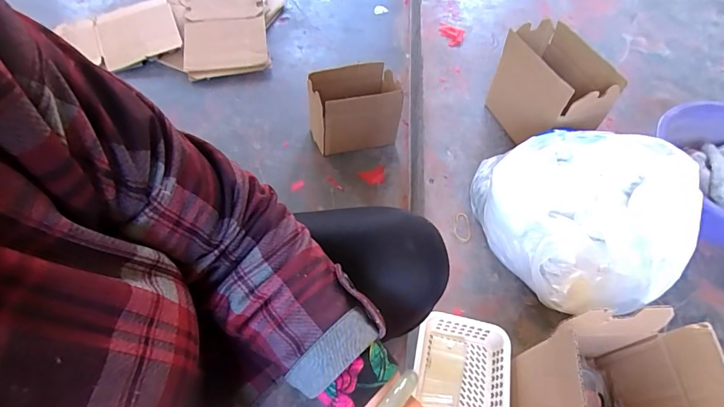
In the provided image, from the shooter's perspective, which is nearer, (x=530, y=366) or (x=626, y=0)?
(x=530, y=366)

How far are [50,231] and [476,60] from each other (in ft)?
3.131

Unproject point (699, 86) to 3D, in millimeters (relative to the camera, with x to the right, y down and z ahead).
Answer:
(793, -275, 940)

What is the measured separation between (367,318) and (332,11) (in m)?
1.367

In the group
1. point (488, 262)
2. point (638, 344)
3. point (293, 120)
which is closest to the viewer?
point (638, 344)

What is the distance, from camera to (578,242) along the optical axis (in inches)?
22.04

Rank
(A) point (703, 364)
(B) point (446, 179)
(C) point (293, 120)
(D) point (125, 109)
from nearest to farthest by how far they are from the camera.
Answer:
(D) point (125, 109) → (A) point (703, 364) → (B) point (446, 179) → (C) point (293, 120)

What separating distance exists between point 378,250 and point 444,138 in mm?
504

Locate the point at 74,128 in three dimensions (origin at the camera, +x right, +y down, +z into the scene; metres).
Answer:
(-0.142, -0.037, 0.198)

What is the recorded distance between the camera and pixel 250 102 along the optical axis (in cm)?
117.1

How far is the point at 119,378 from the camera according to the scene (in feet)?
0.693

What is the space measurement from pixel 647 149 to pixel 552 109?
162 millimetres

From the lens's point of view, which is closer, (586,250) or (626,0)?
(586,250)

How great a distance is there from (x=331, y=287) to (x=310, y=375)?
0.069m

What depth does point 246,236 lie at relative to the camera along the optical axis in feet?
1.074

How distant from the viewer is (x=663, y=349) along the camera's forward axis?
0.462 metres

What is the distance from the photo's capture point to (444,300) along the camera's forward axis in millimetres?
645

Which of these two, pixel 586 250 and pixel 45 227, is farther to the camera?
pixel 586 250

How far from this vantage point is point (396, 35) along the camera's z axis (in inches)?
52.41

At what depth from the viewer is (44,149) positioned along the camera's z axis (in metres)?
0.177

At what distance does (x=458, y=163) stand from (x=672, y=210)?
35.6 cm

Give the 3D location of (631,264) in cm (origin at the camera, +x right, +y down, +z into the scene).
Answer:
(39.6, 9.0, 58.8)

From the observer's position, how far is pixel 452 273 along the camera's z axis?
0.674m
